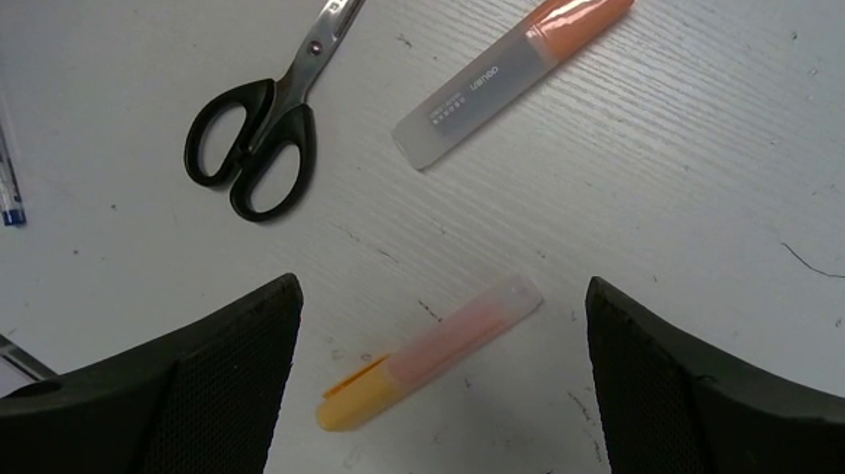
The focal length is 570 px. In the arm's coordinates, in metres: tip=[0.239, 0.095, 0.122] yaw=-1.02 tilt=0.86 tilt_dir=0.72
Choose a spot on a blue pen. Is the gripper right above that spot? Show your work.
Blue pen: at (10, 202)
Going straight down, the gripper lands at: (499, 251)
Offset right in the picture ~ -0.269 m
Offset up in the picture ~ 0.019 m
Picture right, in the arm's axes = (cos(yaw), sin(yaw)) = (cos(-1.02), sin(-1.02)) = (0.523, -0.852)
Picture up, in the arm's axes = (-sin(yaw), cos(yaw)) = (0.852, 0.523)
Move = offset right * picture right + offset up * picture up = -0.269 * (0.523, -0.852) + 0.019 * (0.852, 0.523) = (-0.124, 0.239) m
Goal = tip + move = (0.239, 0.095) + (-0.124, 0.239) = (0.115, 0.334) m
Distance to move = sqrt((-0.124)**2 + 0.239**2) = 0.269 m
Lined up (within 0.02 m)? 0.269 >= 0.02, so no
